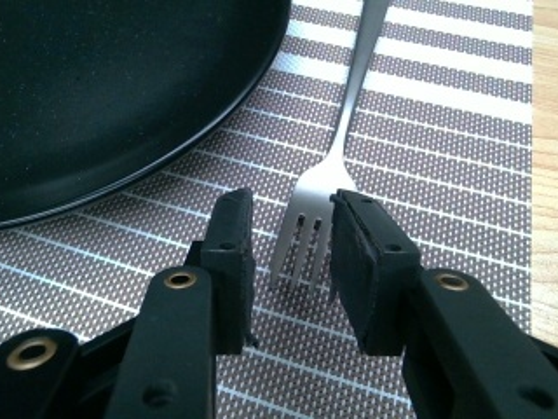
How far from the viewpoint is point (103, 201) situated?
0.449ft

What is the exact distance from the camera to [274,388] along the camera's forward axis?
0.366 ft

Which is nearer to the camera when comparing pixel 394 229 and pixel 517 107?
pixel 394 229

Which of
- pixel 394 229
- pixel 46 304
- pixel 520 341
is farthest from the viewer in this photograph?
pixel 46 304

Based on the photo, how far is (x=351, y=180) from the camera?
14.1 cm

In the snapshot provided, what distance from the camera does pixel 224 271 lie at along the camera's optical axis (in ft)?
0.236

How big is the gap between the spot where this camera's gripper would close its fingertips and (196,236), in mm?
38

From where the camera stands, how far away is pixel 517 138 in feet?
0.501

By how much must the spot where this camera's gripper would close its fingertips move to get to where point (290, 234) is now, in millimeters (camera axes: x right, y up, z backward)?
(0, -2, -19)

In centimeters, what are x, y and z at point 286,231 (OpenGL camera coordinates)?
(0.3, -0.8, -13.2)

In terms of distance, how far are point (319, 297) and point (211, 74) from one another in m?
0.094

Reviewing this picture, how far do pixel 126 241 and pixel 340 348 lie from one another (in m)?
0.080

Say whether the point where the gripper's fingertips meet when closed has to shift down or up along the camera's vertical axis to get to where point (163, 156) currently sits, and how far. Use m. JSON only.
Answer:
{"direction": "up", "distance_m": 0.022}

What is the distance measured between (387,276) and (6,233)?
13.2 centimetres

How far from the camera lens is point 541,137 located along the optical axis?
0.504 ft

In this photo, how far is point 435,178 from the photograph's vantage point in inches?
5.66

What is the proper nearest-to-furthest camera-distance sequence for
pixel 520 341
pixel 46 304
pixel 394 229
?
pixel 520 341 → pixel 394 229 → pixel 46 304

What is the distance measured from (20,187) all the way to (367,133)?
126 millimetres

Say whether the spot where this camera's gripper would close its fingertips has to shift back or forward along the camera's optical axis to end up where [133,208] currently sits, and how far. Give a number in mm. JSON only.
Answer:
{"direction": "forward", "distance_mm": 23}

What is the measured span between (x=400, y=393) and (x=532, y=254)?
67 millimetres

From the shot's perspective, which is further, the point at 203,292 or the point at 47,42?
the point at 47,42

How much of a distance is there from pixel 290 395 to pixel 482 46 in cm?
16.9

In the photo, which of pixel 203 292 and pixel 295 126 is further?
pixel 295 126

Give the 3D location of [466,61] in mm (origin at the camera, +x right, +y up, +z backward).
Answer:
(83, 65, -170)

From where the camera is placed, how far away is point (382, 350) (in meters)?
0.079

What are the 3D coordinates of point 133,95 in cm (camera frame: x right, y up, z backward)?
(-5.8, 4.6, -14.8)

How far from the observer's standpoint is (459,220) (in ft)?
0.448
